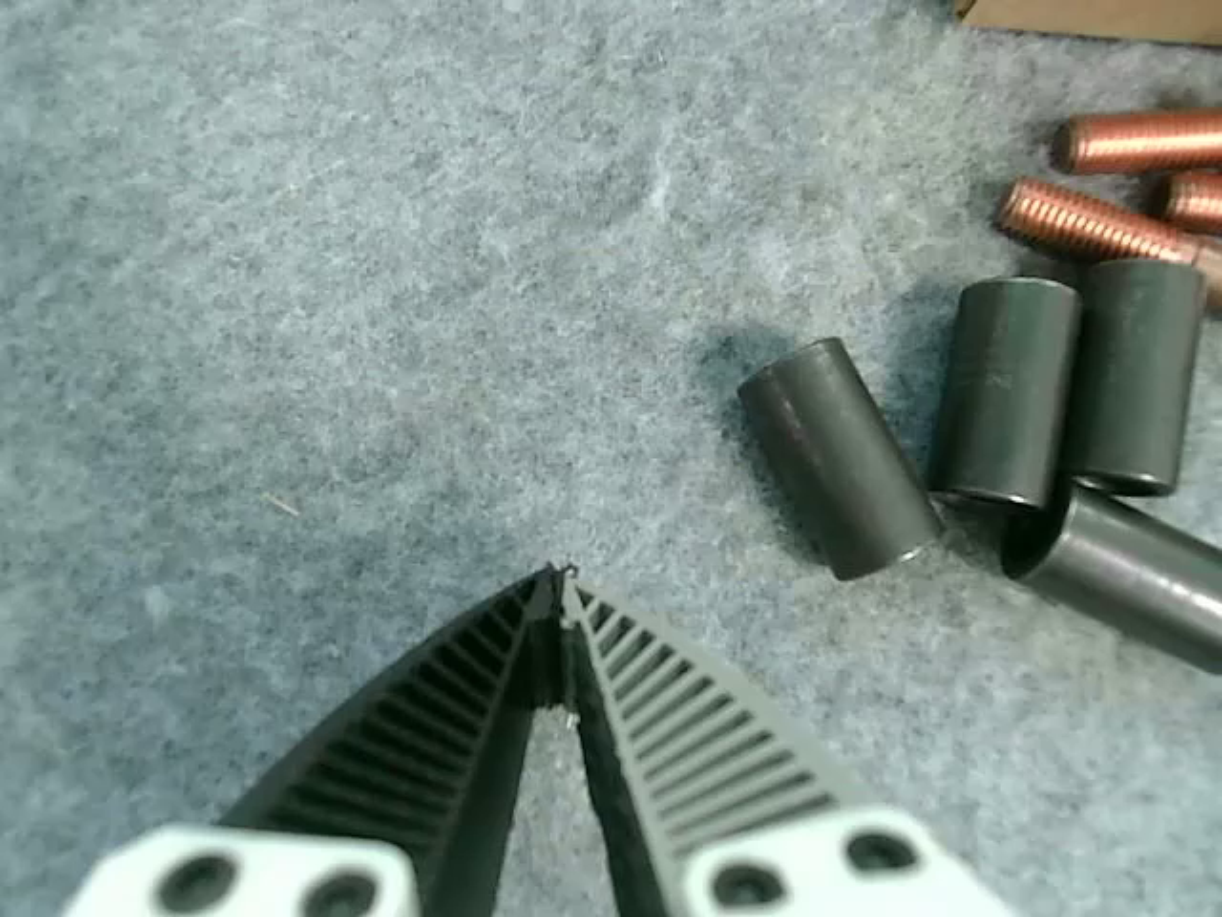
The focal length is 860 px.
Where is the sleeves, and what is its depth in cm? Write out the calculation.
Pixel: (839, 457)
Endpoints: (779, 358), (895, 562)
Span in the image = √((895 - 779)² + (562 - 358)²) = 235 px
Real span ≈ 3.4 cm
Depth = focal length × real span / span in the image = 860 × 3.4 / 235 = 12.4 cm
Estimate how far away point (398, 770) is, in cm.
8.8
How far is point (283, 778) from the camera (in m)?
0.084
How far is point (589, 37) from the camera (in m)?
0.149
